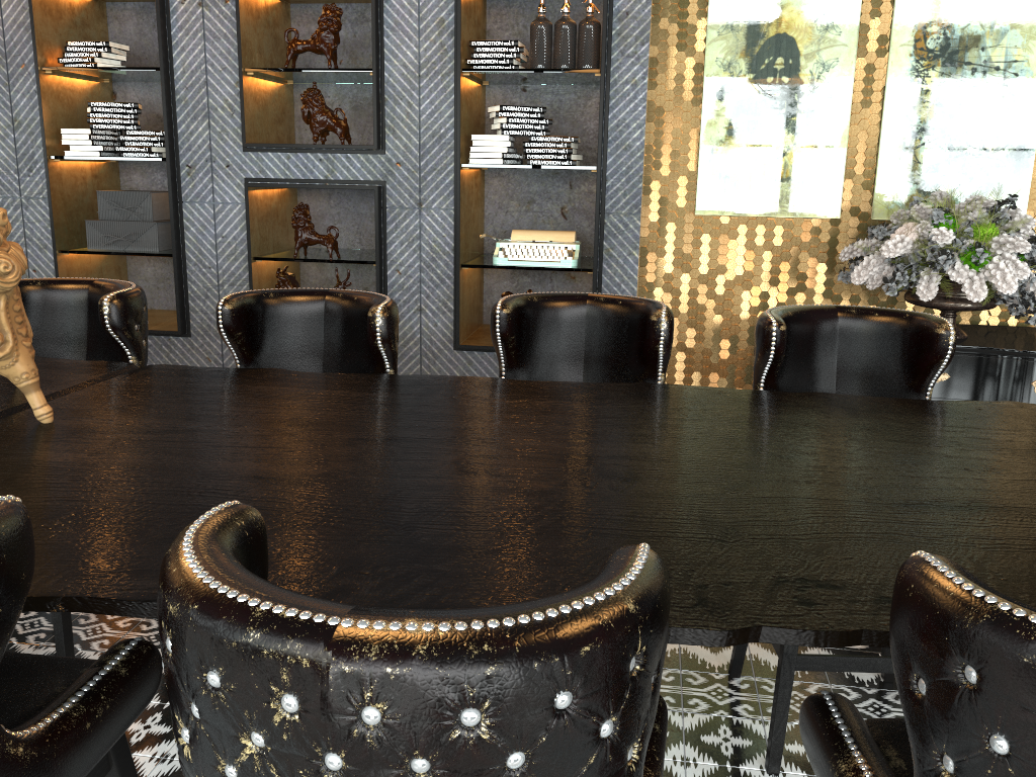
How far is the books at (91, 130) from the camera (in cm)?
481.1
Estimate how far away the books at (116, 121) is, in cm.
478.3
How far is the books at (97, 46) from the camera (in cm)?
476.2
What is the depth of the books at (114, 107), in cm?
479.4
